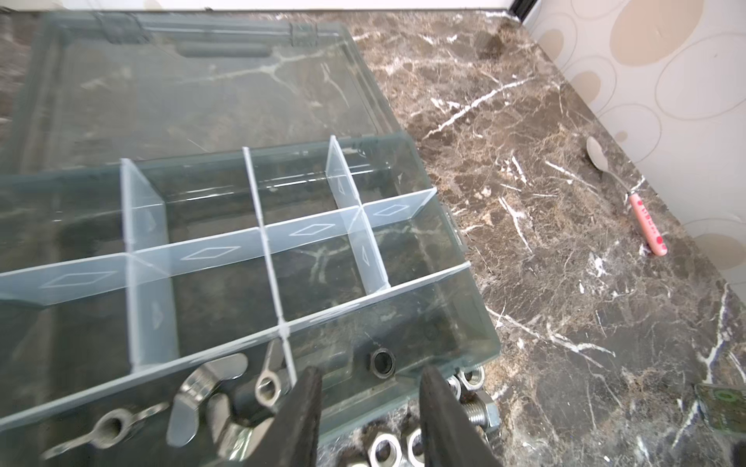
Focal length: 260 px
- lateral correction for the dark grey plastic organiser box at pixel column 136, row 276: Left
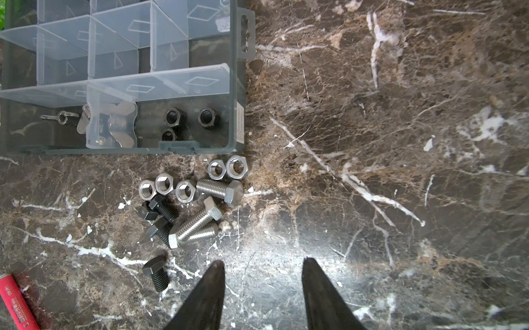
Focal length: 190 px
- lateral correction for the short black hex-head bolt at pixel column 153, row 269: Left
